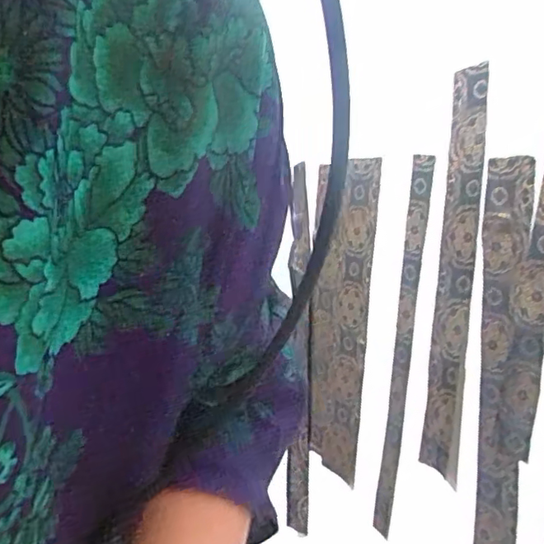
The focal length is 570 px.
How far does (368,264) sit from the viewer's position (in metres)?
0.704

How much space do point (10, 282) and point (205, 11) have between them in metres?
0.120

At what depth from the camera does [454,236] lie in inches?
23.51

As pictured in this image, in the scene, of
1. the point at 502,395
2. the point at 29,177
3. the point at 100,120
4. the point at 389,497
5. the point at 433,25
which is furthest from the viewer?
the point at 389,497

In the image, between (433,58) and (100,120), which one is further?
(433,58)

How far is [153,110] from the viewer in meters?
0.210

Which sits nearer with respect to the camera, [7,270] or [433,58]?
[7,270]

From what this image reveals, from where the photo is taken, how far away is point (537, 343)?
52.6 centimetres

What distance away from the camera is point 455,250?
596 millimetres

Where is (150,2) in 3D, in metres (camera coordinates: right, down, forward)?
(-0.043, -0.095, 0.203)

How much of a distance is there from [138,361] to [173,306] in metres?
0.026

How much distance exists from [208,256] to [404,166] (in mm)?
467

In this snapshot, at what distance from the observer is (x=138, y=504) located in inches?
10.36

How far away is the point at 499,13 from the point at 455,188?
0.171 meters

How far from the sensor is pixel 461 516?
0.593 m

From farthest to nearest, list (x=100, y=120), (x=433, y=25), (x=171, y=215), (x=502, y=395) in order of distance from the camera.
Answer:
(x=433, y=25)
(x=502, y=395)
(x=171, y=215)
(x=100, y=120)

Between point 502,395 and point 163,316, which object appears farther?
point 502,395

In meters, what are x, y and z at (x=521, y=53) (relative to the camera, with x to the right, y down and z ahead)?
(0.233, -0.204, 0.536)

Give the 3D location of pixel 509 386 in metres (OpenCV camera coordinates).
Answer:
(0.227, 0.109, 0.549)

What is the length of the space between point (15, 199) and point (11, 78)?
0.115ft

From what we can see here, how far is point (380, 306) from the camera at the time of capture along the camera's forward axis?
68.9 cm

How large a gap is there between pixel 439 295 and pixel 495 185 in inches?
5.03

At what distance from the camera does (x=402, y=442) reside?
2.155 feet
